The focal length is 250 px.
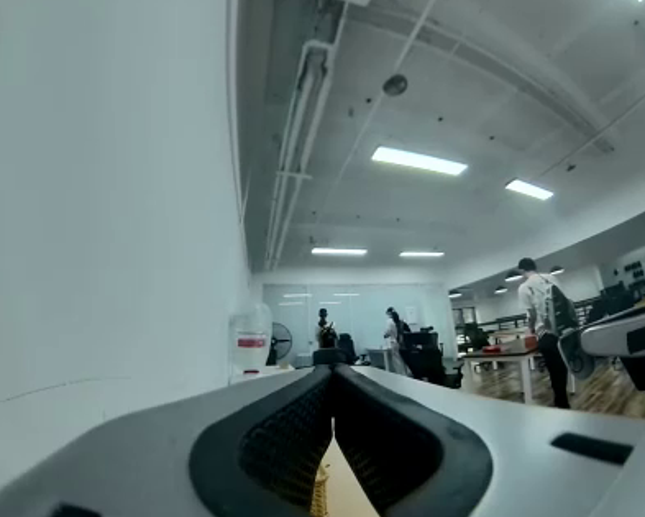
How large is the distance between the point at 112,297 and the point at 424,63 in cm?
299.0

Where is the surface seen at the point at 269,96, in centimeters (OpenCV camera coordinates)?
(-57.7, -177.3, 236.7)

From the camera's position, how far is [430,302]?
572.9 centimetres

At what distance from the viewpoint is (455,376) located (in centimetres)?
251.0

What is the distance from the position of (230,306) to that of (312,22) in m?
2.44

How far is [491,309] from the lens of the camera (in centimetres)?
553.1

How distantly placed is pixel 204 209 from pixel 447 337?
20.076ft

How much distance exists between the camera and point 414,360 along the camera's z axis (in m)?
2.58

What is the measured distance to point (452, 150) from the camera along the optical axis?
337.3 cm

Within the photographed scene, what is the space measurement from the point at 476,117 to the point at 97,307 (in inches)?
153.10

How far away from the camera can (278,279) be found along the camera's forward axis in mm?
5535

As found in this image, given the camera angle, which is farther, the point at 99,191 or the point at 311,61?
the point at 311,61

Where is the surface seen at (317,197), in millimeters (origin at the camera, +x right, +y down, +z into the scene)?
(-92, -1152, 4606)

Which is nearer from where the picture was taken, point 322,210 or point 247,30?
point 247,30

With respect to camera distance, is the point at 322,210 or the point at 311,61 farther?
the point at 322,210

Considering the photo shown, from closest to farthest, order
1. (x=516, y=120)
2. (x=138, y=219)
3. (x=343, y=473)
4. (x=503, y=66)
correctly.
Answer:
(x=138, y=219) < (x=343, y=473) < (x=503, y=66) < (x=516, y=120)

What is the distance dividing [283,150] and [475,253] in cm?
533.8

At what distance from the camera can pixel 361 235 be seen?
590.6cm

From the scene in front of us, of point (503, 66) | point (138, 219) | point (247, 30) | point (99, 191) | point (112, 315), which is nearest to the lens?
point (99, 191)

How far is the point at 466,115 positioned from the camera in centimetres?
268.1

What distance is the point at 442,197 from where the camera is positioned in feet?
15.59

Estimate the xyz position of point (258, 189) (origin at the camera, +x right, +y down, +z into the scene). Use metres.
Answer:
(-1.114, -1.195, 4.135)

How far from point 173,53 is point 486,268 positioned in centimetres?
634.5
